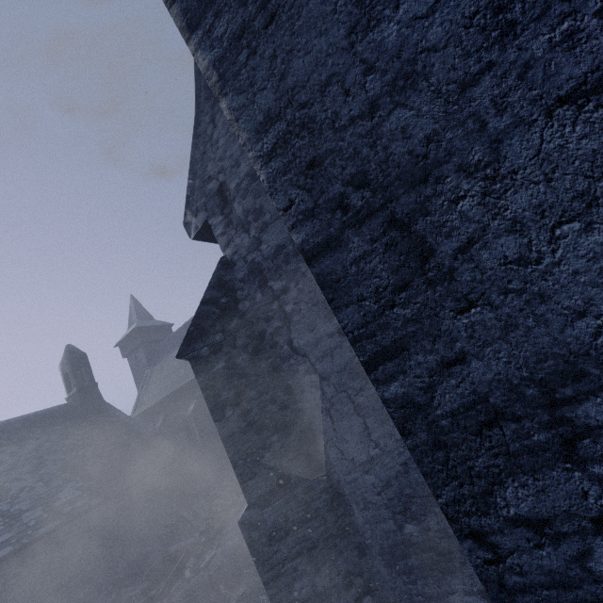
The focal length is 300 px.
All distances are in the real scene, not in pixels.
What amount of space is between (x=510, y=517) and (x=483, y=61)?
1744mm

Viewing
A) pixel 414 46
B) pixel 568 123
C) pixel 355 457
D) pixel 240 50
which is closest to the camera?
pixel 568 123

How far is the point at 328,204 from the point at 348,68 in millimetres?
627

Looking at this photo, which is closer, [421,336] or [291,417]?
[421,336]

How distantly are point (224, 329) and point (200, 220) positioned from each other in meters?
2.13

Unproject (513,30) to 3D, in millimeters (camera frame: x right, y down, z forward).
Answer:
(769, -984, 1096)

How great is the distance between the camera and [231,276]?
16.8 ft

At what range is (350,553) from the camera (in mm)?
4141

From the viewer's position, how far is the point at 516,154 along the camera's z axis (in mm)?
1104

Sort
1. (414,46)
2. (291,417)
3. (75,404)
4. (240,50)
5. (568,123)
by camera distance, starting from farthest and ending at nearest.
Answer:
(75,404) > (291,417) > (240,50) > (414,46) > (568,123)

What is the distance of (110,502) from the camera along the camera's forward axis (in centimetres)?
1334

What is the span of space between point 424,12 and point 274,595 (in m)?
5.83

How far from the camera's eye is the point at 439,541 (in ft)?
12.0

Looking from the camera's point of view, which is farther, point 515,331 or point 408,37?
point 408,37

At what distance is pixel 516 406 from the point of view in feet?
3.72

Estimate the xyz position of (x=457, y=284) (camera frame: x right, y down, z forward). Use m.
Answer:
(0.63, -0.07, 1.22)

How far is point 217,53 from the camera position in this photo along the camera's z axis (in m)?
1.82

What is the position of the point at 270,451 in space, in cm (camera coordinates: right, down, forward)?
(-45, 223, 446)

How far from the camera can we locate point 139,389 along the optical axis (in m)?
28.3

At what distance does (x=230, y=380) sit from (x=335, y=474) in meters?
2.07

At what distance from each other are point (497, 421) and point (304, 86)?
176cm

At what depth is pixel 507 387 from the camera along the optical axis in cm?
115

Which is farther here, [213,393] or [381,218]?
[213,393]
